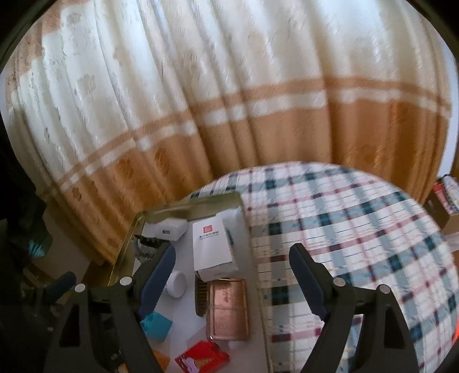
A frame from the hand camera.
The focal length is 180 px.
Ignoring the half of the frame that the part of the plaid cloth at pixel (356, 223) is missing from, which half remains to look at, right or left?
right
In a selfie-style mirrored version of this photo, is the plaid cloth at pixel (356, 223) on the right side?
no
Suppose a half-photo thumbnail must include the blue block at pixel (157, 325). Which half, right or left, should it show?
left
